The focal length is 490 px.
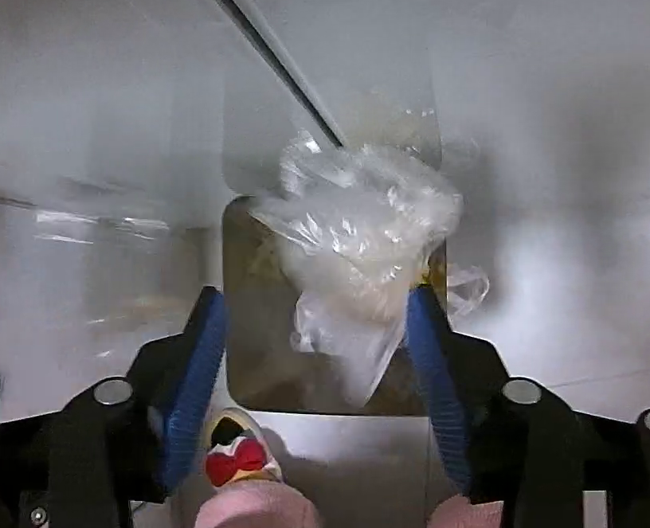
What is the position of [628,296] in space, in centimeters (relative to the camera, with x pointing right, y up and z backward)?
(47.3, -7.0, -66.4)

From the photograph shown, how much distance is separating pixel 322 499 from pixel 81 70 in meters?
0.789

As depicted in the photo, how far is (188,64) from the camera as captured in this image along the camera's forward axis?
0.151m

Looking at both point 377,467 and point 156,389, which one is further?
point 377,467

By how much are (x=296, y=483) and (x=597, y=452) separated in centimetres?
79.9

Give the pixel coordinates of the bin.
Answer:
(238, 295)

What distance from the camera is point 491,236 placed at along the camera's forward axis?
700mm

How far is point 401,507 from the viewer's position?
746 mm

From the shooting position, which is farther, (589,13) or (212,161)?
(212,161)

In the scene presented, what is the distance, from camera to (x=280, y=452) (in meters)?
0.791

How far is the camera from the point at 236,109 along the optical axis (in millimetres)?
200

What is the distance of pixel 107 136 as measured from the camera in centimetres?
23.8

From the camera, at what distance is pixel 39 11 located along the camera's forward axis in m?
0.106

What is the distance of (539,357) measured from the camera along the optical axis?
69.8 centimetres

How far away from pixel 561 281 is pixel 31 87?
715mm

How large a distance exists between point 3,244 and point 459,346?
0.492 meters

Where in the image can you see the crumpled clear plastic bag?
(362, 231)

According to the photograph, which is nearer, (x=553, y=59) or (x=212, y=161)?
(x=553, y=59)

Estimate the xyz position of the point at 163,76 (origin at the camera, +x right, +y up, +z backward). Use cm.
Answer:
(-5.9, 6.6, -16.1)
